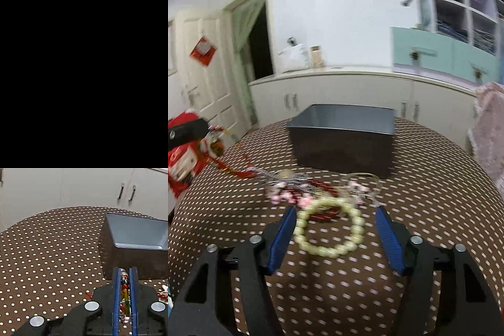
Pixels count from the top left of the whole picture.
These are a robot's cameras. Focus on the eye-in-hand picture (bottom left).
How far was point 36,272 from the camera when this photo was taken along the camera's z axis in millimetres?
260

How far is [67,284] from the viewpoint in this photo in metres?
0.254

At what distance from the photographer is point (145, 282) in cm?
27.8

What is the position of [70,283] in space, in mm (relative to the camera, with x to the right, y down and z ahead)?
(-21, 45, 256)

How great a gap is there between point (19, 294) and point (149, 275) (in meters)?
0.201

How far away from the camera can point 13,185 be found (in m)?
0.887

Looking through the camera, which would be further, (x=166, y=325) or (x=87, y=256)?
(x=87, y=256)

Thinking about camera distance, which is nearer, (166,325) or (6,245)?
(166,325)

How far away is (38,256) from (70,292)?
0.084m

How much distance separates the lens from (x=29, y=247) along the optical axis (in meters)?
0.296

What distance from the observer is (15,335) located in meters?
0.067

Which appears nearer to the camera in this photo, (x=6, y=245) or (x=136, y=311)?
(x=136, y=311)

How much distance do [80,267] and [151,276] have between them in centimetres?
11.8

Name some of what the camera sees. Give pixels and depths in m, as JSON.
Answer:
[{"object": "dark grey box", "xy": [147, 240], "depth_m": 0.338}, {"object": "polka-dot table", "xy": [37, 257], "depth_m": 0.283}]

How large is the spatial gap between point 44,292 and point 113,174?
0.793 metres

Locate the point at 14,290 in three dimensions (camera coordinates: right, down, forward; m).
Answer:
(-0.098, 0.054, 0.230)

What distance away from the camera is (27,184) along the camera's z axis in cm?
88.5

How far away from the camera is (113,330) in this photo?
0.072m
